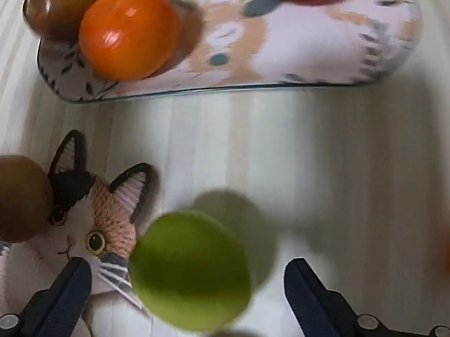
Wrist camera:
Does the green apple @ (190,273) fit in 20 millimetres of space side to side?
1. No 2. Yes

1

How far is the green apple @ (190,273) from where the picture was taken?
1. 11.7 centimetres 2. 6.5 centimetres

1

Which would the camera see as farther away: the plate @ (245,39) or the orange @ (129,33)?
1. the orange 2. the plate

2

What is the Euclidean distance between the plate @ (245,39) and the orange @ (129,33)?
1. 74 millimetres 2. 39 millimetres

1

